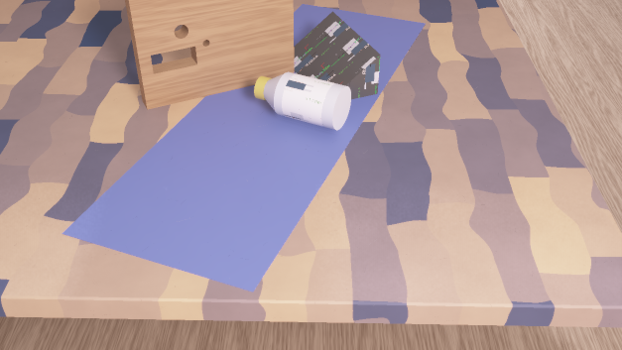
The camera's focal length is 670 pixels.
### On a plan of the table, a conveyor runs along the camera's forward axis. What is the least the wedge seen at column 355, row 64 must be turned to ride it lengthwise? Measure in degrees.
23

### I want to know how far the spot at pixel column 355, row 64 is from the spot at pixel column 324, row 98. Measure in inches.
4

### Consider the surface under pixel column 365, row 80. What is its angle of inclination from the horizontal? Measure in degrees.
90

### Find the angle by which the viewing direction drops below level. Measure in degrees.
36

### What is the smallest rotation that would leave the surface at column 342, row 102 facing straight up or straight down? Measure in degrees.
90

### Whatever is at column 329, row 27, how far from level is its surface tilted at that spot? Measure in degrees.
36

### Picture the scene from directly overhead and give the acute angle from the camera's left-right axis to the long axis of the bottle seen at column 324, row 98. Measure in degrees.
27

